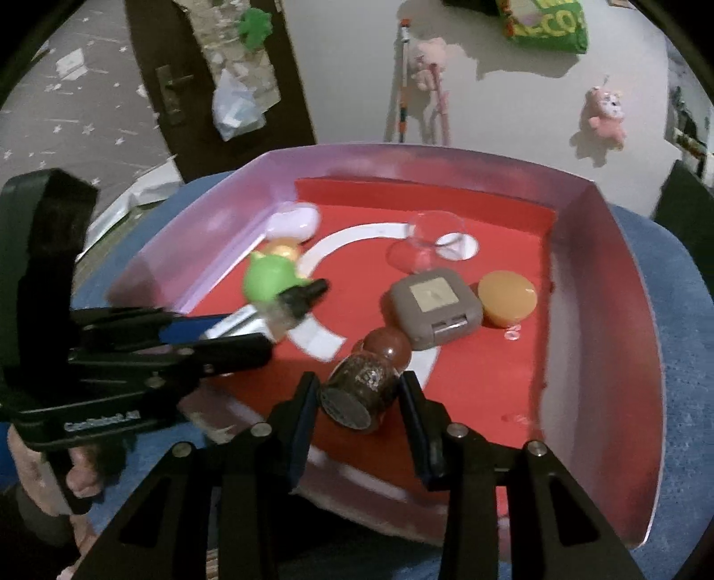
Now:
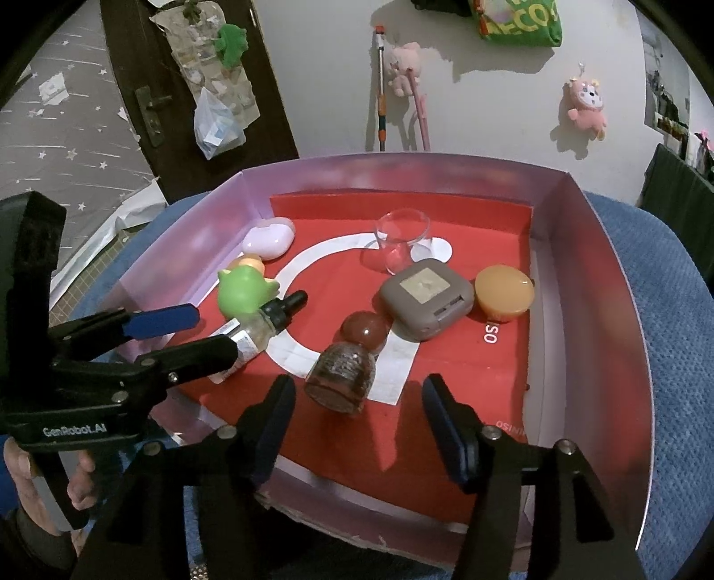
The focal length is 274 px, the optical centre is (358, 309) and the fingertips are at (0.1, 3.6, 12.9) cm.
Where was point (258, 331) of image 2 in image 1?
[276, 319]
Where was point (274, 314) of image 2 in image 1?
[295, 302]
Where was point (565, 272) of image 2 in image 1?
[583, 278]
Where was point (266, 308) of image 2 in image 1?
[286, 296]
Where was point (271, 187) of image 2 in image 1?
[295, 171]
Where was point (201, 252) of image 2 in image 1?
[218, 233]
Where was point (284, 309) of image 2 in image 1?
[305, 298]
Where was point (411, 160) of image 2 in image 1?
[436, 154]
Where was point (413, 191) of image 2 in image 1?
[438, 185]
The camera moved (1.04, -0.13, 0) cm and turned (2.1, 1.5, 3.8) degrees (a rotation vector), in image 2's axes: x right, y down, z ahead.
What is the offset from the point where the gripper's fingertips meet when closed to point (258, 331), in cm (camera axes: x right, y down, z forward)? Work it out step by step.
Match in image 1: (276, 319)
Lens distortion: too large to triangulate
Depth by eye ≈ 16.0 cm
Right of the camera ≈ -6.1 cm
Down from the camera ≈ 1.3 cm
Offset = (right, down, depth) - fingertips = (-6.1, 1.3, 16.0) - (0.1, 3.6, 12.9) = (-6.2, -2.3, 3.1) cm
Between the fingers? no
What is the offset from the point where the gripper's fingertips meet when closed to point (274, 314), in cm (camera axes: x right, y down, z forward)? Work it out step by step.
Match in image 1: (295, 302)
Lens distortion: too large to triangulate
Depth by eye ≈ 16.8 cm
Right of the camera = (x - centre x) · depth / focal length = (274 - 358) · 16.8 / 274 = -5.2 cm
Down from the camera = (y - centre y) · depth / focal length = (314 - 309) · 16.8 / 274 = 0.3 cm
Offset = (right, down, depth) - fingertips = (-5.2, 0.3, 16.8) - (0.1, 3.6, 12.9) = (-5.3, -3.3, 3.9) cm
Between the fingers? no
